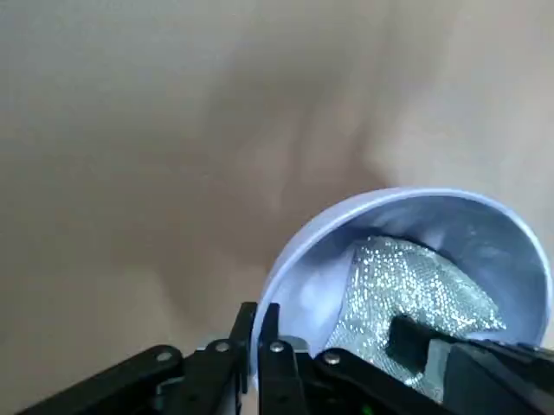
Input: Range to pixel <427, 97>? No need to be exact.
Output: 0.18 m.
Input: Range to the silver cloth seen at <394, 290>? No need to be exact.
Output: 0.18 m.
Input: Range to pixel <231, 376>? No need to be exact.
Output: 0.10 m.
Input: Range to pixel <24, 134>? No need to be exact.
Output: 0.14 m.
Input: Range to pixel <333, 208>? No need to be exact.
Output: 0.14 m.
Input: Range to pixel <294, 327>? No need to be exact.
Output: 0.17 m.
